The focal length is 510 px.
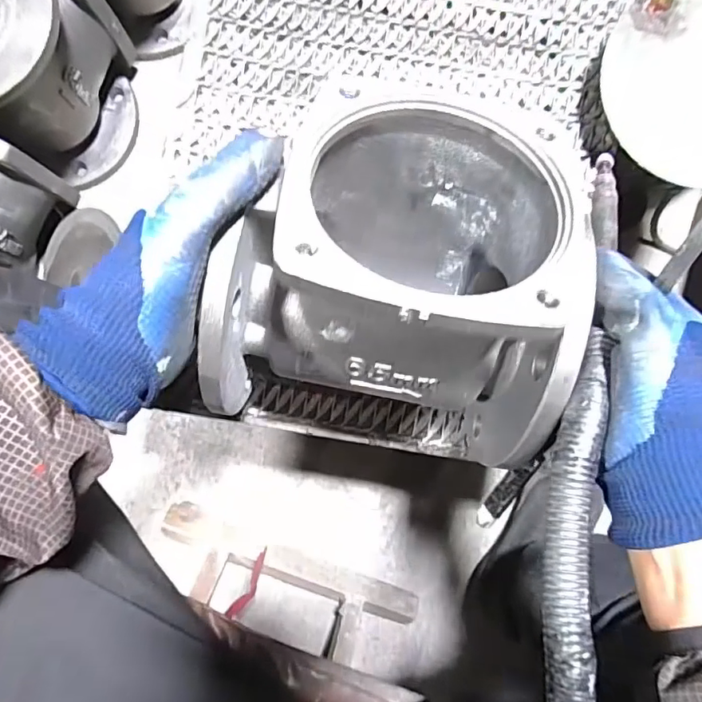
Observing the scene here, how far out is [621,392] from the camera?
247 millimetres

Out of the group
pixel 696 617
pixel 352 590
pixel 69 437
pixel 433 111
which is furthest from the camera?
pixel 352 590

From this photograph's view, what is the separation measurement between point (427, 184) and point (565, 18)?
0.850 ft

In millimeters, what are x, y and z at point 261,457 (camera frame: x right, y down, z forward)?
(-111, 132, 632)

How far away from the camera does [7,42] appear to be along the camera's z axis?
0.44m

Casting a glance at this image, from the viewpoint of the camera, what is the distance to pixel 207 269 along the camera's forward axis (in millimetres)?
254

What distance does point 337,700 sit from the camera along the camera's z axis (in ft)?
1.26

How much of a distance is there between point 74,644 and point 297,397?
23.1 centimetres

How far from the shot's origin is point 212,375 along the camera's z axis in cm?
27.6

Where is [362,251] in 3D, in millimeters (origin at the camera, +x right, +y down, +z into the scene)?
(9, -74, 381)

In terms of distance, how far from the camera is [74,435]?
0.20 m

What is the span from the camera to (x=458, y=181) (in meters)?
0.33

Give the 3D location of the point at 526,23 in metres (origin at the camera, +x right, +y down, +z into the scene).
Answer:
(0.156, -0.291, 0.454)

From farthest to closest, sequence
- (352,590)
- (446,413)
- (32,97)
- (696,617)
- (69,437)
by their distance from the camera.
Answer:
(352,590)
(32,97)
(446,413)
(696,617)
(69,437)

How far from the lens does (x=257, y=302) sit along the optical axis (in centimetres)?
30.4

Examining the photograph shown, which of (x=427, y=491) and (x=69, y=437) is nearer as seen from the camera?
(x=69, y=437)

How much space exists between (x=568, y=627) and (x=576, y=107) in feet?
1.36

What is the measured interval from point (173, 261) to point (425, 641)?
597mm

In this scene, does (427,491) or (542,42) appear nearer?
(542,42)

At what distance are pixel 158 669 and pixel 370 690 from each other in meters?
0.21

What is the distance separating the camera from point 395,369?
29.3cm

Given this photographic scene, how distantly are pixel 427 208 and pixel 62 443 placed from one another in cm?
26.2

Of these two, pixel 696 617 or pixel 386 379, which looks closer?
pixel 696 617
